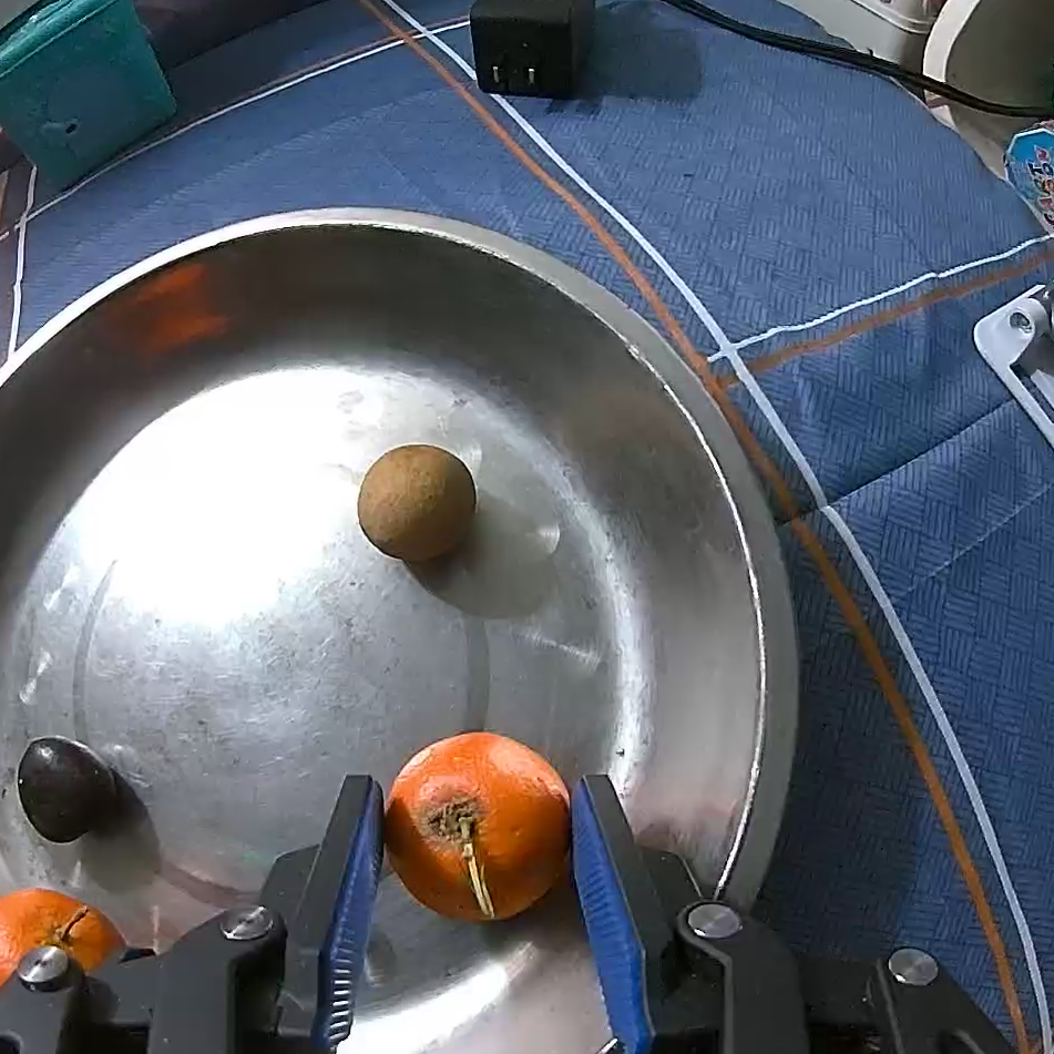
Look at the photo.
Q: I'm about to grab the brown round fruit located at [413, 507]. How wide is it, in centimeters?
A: 2.5 centimeters.
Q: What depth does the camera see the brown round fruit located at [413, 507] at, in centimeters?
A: 13.8 centimeters.
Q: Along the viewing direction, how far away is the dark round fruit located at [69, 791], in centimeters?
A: 13.7 centimeters.
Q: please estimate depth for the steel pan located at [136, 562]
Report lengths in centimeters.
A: 16.8 centimeters.
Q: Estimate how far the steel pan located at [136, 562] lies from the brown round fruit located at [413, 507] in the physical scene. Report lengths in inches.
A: 3.3 inches.
